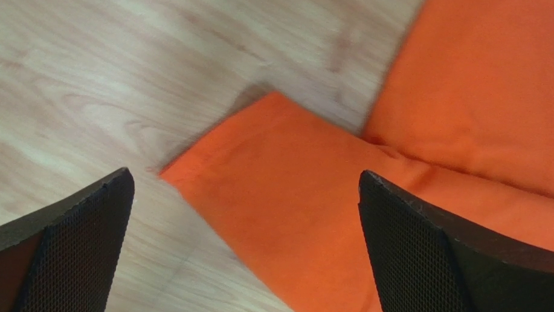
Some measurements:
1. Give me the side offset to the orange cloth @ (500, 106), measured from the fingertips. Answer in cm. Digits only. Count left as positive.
-19.3
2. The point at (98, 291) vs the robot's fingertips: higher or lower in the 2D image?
lower
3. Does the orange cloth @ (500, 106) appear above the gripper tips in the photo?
yes
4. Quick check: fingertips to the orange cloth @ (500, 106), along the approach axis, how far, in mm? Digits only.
123
